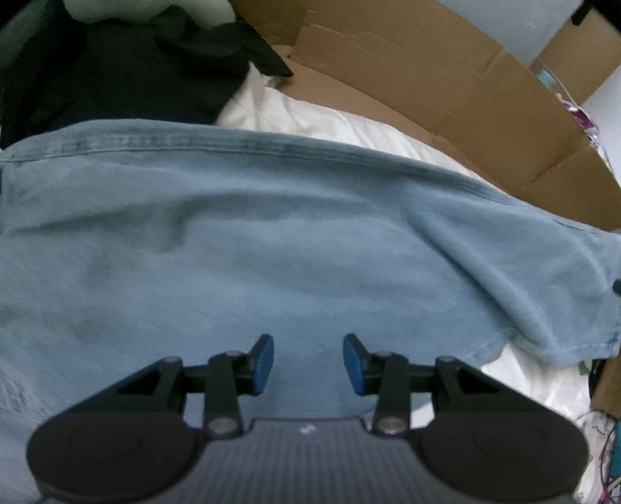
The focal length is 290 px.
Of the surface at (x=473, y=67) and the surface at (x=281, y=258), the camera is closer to the surface at (x=281, y=258).
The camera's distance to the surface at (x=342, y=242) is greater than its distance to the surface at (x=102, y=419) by 17.8 centimetres.
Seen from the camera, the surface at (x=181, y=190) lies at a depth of 18.2 centimetres.
